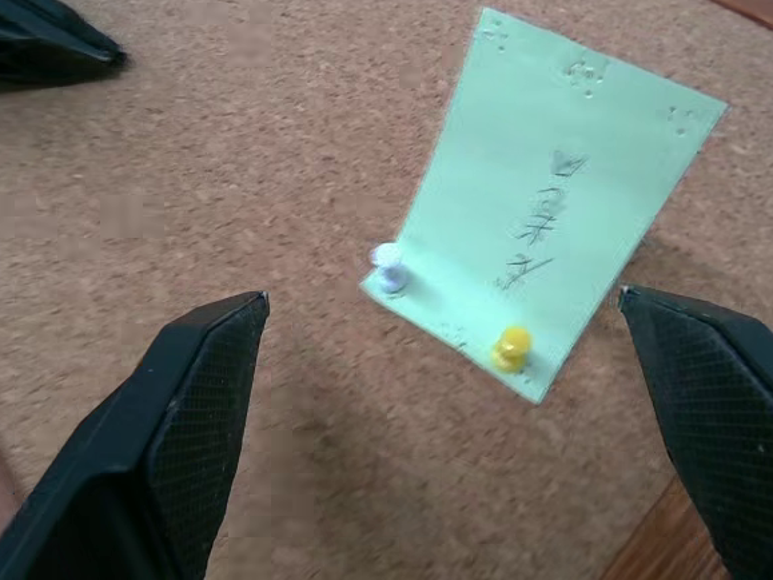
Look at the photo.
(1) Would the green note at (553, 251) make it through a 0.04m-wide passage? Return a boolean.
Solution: false
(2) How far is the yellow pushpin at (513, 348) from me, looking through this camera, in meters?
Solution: About 0.114m.
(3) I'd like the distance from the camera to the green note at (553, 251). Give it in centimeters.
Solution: The green note at (553, 251) sits about 12.4cm away.
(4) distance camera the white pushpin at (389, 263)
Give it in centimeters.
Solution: The camera is 12.2cm from the white pushpin at (389, 263).
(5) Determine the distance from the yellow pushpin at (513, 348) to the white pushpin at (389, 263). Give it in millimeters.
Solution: It's about 34mm.
